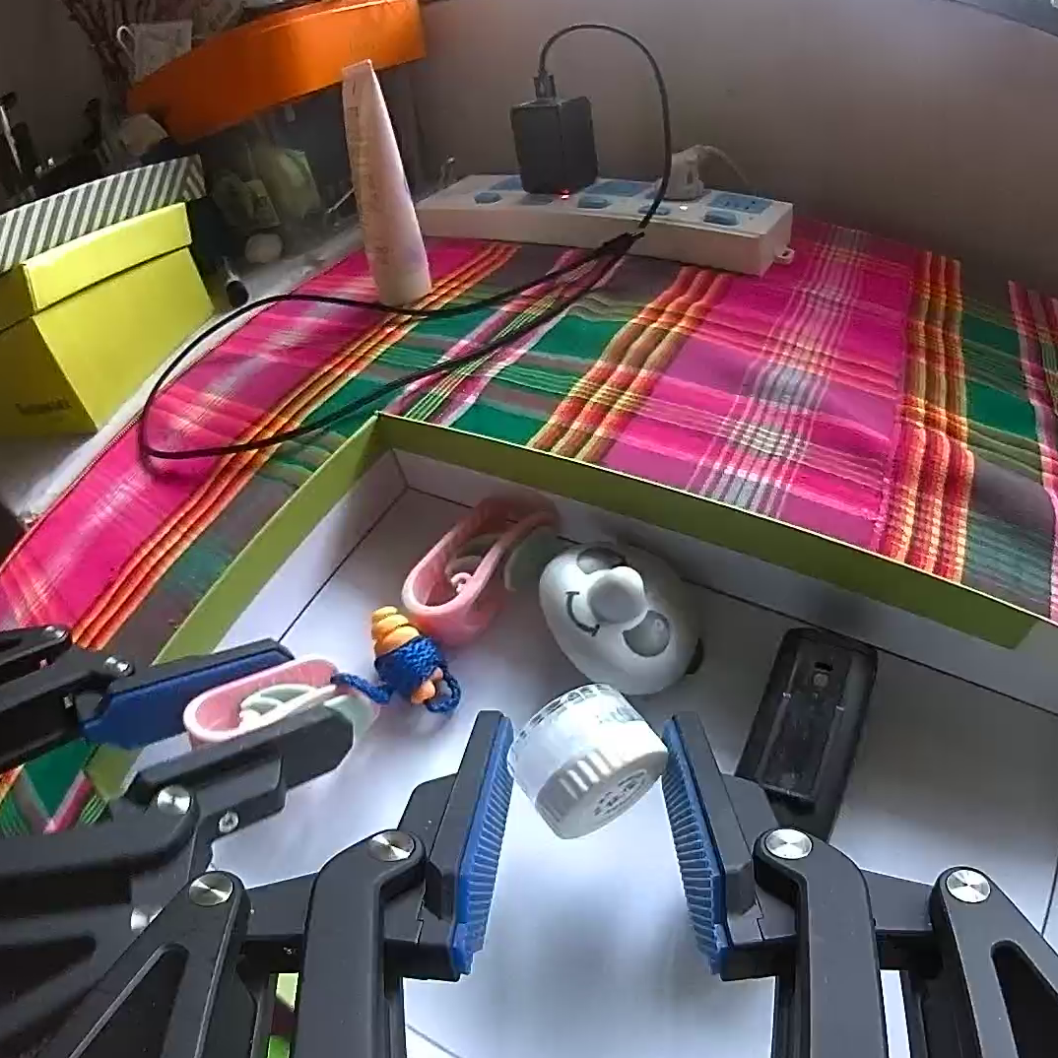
Q: At a 40 millimeters opening, is the white cap @ <587, 755> too wide for the gripper fingers? (Y/N)
A: N.
Q: If the robot picked up the white cap @ <587, 755>, would it need to carry it left or right to reach the box @ <79, 363>?
A: Left.
Q: If the robot picked up the box @ <79, 363> and carried it over to the white cap @ <587, 755>, would it move up or down in the image?
A: Down.
Q: Depth from the camera, the white cap @ <587, 755> as reference: is the box @ <79, 363> closer or farther?
A: Farther.
